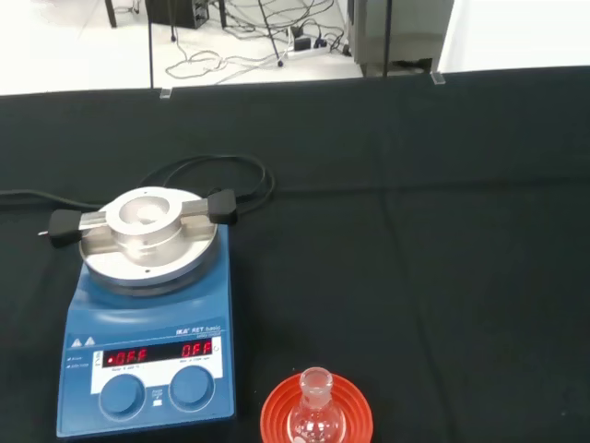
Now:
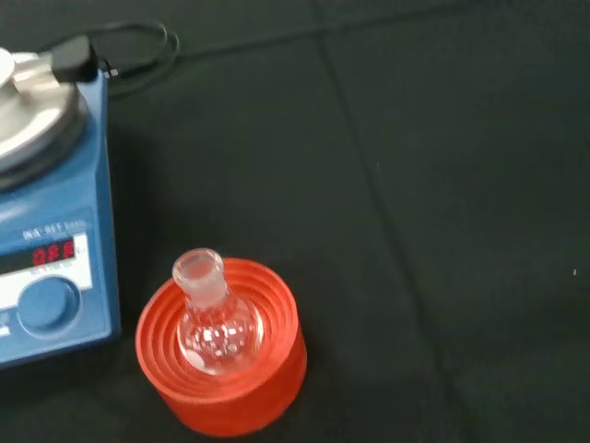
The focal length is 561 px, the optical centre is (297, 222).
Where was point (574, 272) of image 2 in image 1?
[563, 413]
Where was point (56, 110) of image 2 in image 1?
[206, 241]
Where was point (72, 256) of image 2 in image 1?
[210, 352]
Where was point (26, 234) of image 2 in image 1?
[178, 332]
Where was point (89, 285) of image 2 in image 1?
[221, 376]
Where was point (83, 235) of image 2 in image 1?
[218, 337]
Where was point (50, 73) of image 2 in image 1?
[204, 214]
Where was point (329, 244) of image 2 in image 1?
[387, 366]
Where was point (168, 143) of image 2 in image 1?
[265, 265]
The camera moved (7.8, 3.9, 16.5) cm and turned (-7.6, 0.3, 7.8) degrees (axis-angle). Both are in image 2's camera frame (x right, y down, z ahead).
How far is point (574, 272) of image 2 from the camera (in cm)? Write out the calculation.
In image 1: (563, 413)
Lens distortion: small
Corrected for the turn = (563, 413) rotated by (7.6, -0.3, -7.8) degrees = (569, 297)
Parallax in y = 297 - 272 = 25 px
Pixels from centre = 297 - 222 = 75 px
Depth = (focal length × move down - pixels from centre × move ahead) / parallax = (561 × 3.9 - 75 × 16.5) / 25 = (2187.9 - 1237.5) / 25 = 950.4 / 25 = 38.0 cm
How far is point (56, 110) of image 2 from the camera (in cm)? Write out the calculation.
In image 1: (206, 241)
Lens distortion: small
Corrected for the turn = (206, 241) rotated by (7.6, -0.3, -7.8) degrees = (201, 179)
Parallax in x = 201 - 56 = 145 px
Pixels from centre = 201 - 297 = -96 px
Depth = (focal length × move right - pixels from centre × move ahead) / parallax = (561 × 7.8 - (-96) × 16.5) / 145 = (4375.8 - (-1584)) / 145 = 5959.8 / 145 = 41.1 cm
